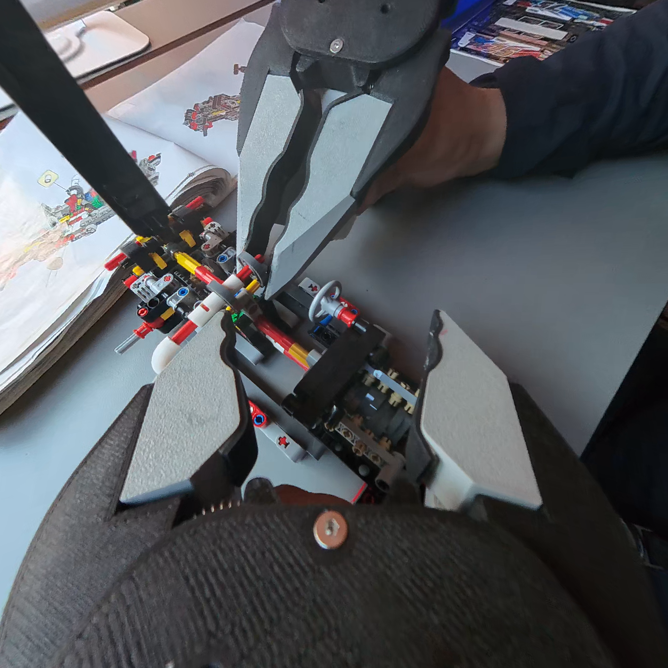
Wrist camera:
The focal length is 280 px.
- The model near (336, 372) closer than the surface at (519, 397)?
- Nope
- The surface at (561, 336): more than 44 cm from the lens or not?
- Nope
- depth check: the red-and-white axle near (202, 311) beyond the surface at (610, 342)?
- Nope
